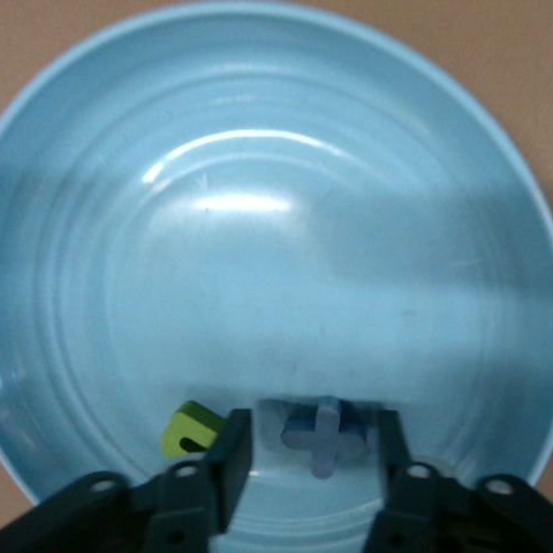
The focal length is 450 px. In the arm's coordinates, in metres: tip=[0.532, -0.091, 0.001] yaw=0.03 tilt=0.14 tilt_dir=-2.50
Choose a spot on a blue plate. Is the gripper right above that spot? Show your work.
Blue plate: at (241, 204)
Going straight down, the gripper lands at: (313, 450)
Gap right in the image ≈ -0.022 m
Gap up in the image ≈ 0.090 m
Image right, in the arm's axes = (cos(yaw), sin(yaw)) = (cos(0.03), sin(0.03)) = (1.000, 0.030)
Image up, in the arm's axes = (-sin(yaw), cos(yaw)) = (-0.030, 1.000)
Move = gap right · image right + gap up · image up = -0.022 · (1.000, 0.030) + 0.090 · (-0.030, 1.000) = (-0.025, 0.089) m
New position = tip + move = (0.532, -0.091) + (-0.025, 0.089) = (0.507, -0.002) m
Distance to move = √((-0.025)² + 0.089²) = 0.092 m
Lined up (within 0.02 m)? 0.092 ≥ 0.02, so no
